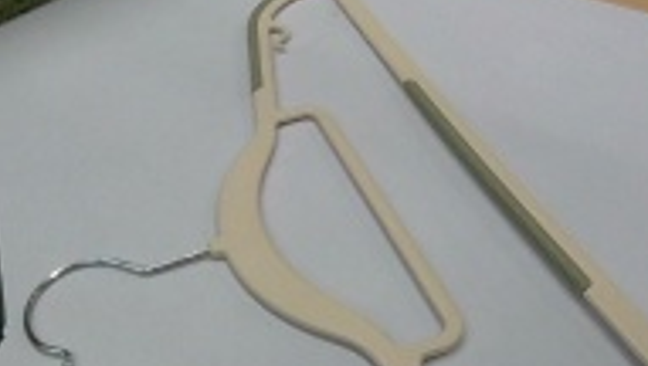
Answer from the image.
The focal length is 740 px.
### Which sits closer to the camera, the point at x=561, y=106 or the point at x=273, y=238, in this frame? Answer in a sentence.
The point at x=561, y=106 and the point at x=273, y=238 differ in depth, and the closer of them is the point at x=273, y=238.

### hey which is further back, the point at x=537, y=218 or the point at x=72, y=99
Answer in a sentence.
Of the point at x=537, y=218 and the point at x=72, y=99, the one farther from the camera is the point at x=72, y=99.

### Work out which of the point at x=639, y=171 and the point at x=229, y=330 is closer to the camera. Answer in a sentence.
The point at x=639, y=171 and the point at x=229, y=330 differ in depth, and the closer of them is the point at x=229, y=330.

### Can you tell how far the point at x=527, y=354 is from the camera (inches)? Answer in a sentence.
Seen from the camera, the point at x=527, y=354 lies at a depth of 10.1 inches.

### Please determine how far apart the point at x=72, y=99 and the point at x=639, y=171 are. Measure in inches. Answer in a sentence.
The actual distance between the point at x=72, y=99 and the point at x=639, y=171 is close to 11.1 inches.

### Using depth, how far is the point at x=527, y=354 from the point at x=273, y=238 (inches)? Answer in a sentence.
The distance from the point at x=527, y=354 to the point at x=273, y=238 is 4.2 inches.

